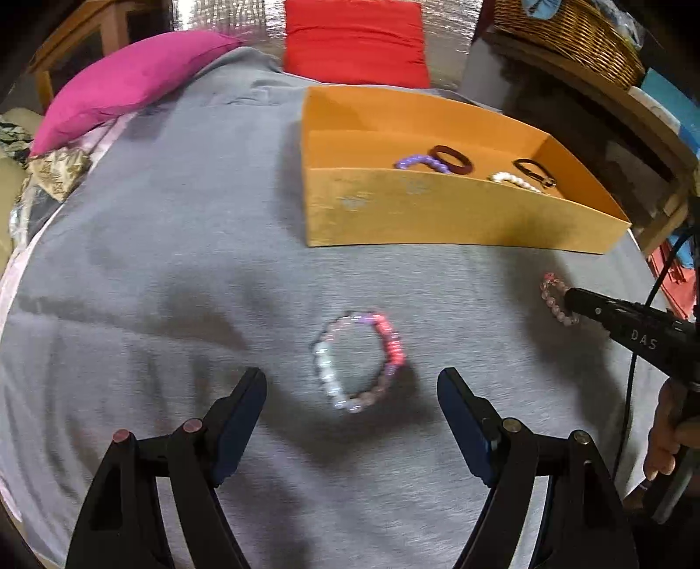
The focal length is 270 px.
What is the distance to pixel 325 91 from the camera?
231 mm

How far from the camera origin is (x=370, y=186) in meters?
0.140

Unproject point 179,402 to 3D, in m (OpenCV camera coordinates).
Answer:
(-0.097, 0.058, 0.123)

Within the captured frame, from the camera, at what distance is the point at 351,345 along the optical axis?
0.491 feet

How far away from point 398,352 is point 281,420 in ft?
0.238

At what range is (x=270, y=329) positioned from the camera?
0.498ft

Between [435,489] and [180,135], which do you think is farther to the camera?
[180,135]

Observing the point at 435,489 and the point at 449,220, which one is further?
the point at 449,220

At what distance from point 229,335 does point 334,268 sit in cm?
8.0

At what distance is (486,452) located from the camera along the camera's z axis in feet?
0.211

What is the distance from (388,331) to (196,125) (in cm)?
41.3

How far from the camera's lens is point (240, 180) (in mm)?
226

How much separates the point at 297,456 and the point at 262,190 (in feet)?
0.690

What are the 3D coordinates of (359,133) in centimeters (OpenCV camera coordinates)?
(1.2, -19.9, 27.7)

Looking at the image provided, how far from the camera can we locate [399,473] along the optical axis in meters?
0.114

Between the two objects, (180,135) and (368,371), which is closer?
(368,371)

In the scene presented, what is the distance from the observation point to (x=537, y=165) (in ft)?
0.893
